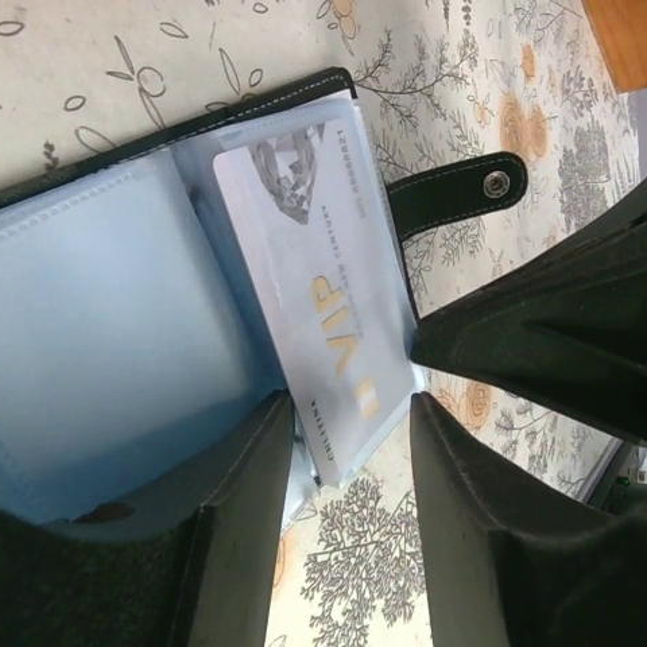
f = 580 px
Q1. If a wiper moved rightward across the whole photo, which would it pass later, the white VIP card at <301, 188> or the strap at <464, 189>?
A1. The strap.

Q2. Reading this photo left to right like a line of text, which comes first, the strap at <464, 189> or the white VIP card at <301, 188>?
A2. The white VIP card.

